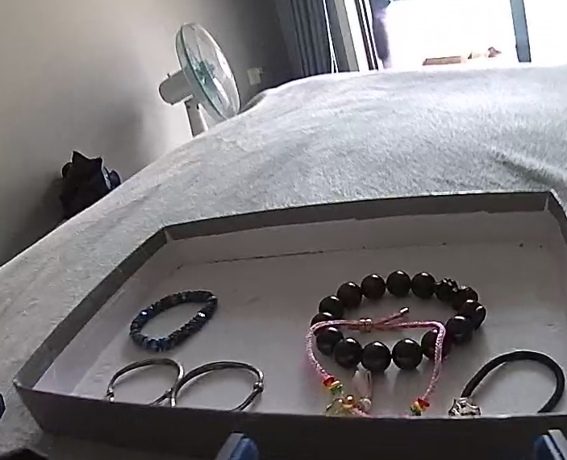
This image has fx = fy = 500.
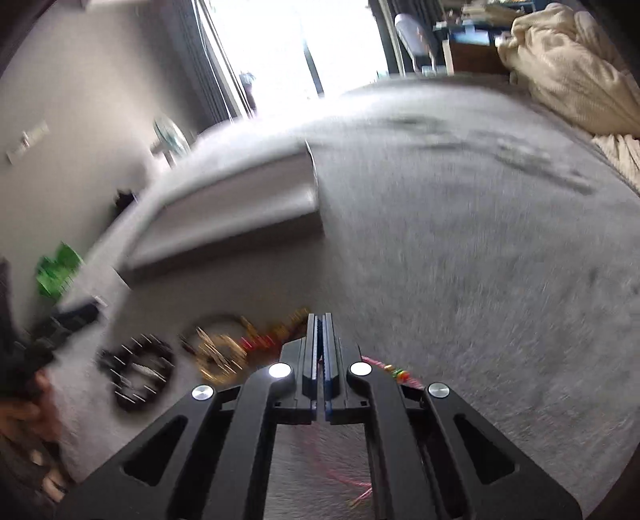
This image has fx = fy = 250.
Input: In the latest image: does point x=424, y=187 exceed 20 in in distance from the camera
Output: No
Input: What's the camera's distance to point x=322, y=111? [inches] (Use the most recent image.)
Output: Roughly 25.7 in
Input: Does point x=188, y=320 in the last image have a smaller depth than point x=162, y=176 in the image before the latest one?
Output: Yes
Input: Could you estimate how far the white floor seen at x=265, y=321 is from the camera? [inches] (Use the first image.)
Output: Roughly 11.7 in
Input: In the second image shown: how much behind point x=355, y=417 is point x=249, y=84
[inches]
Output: Roughly 86.7 in
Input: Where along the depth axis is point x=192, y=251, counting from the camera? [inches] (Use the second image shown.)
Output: Roughly 9.7 in
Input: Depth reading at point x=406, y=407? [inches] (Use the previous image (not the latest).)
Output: Roughly 8.0 in
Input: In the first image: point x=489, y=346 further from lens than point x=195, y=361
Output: No
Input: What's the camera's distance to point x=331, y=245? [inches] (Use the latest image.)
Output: Roughly 9.0 in
